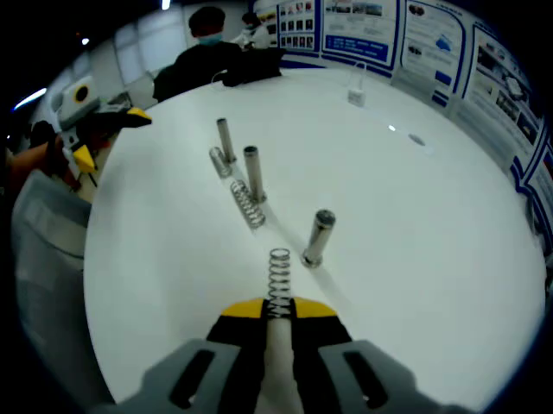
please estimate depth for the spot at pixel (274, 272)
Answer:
129 mm
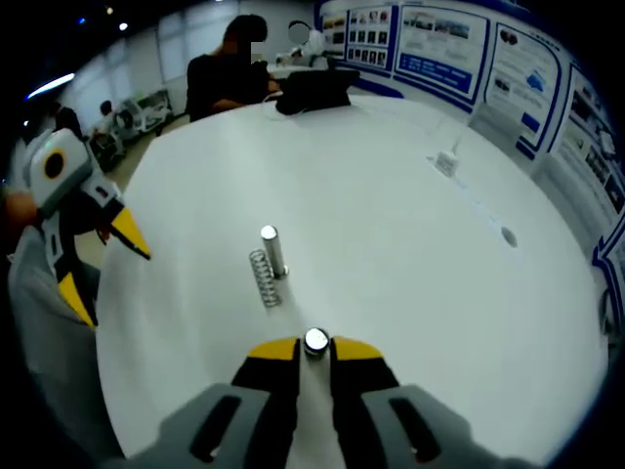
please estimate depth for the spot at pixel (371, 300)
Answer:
169 mm
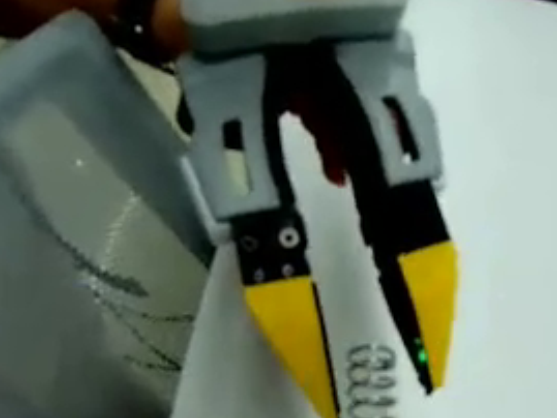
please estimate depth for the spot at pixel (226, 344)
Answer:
217 mm
